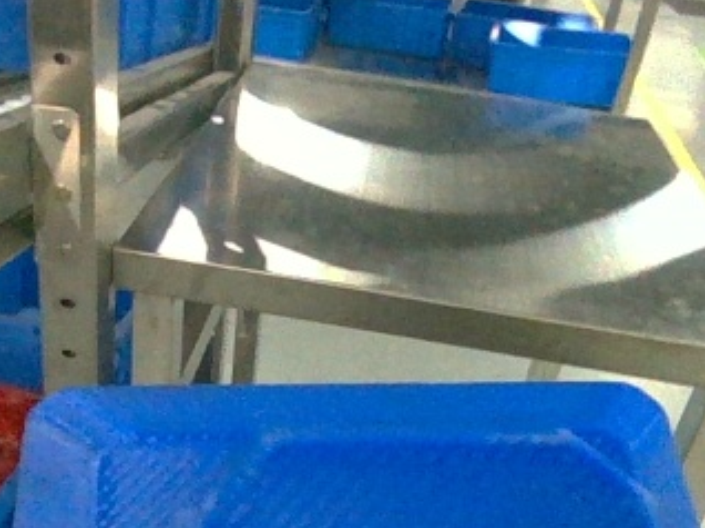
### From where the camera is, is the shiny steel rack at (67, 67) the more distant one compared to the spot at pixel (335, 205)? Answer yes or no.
No

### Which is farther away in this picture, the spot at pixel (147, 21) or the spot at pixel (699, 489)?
The spot at pixel (147, 21)

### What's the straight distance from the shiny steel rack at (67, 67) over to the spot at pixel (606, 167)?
66.5 centimetres

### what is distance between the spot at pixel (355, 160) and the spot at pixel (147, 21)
31.5 centimetres

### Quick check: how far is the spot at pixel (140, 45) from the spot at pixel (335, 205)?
36.4 centimetres

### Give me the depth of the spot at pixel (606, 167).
107.8 centimetres

